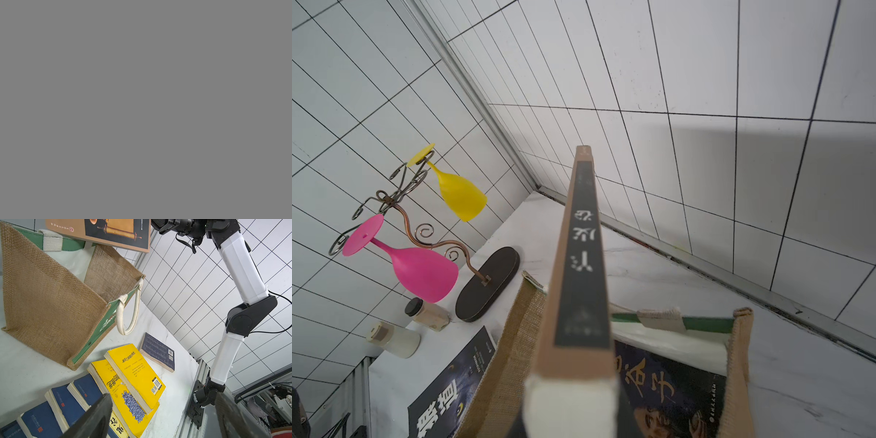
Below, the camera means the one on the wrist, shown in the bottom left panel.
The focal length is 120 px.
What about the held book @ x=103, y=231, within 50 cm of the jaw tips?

yes

